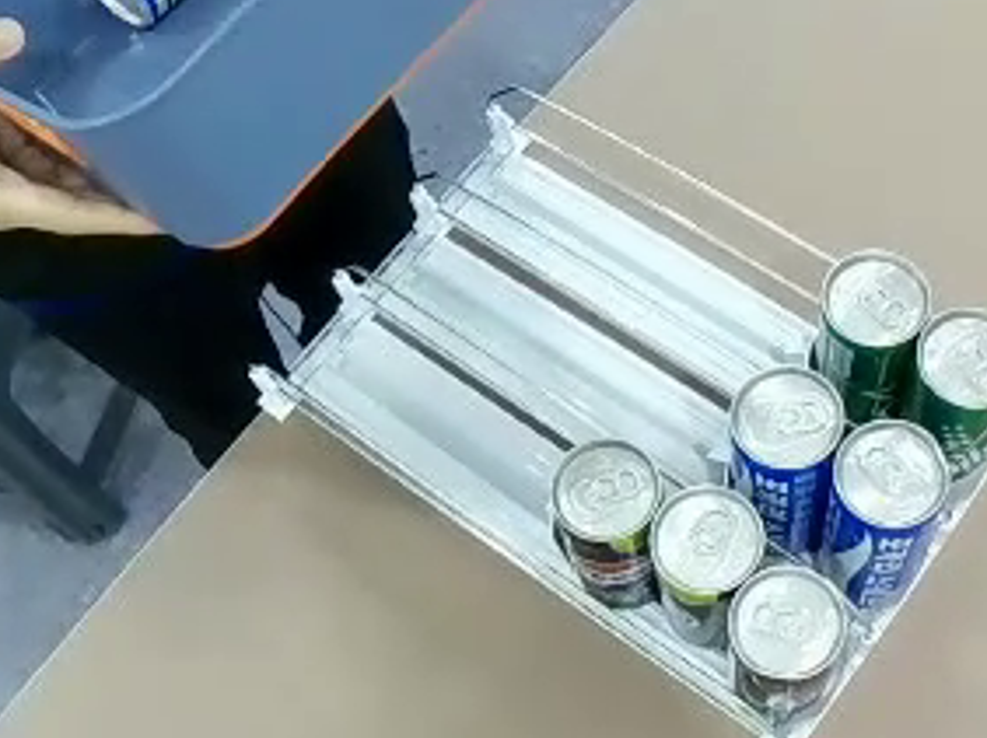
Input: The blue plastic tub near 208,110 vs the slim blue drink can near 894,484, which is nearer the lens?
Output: The blue plastic tub, by the look of it.
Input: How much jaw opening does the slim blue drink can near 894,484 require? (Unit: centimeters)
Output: Close to 4.7 cm.
